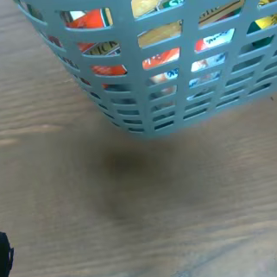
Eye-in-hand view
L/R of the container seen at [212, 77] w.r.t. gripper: right
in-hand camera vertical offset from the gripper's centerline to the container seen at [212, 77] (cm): 2.6 up
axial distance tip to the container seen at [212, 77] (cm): 16.1
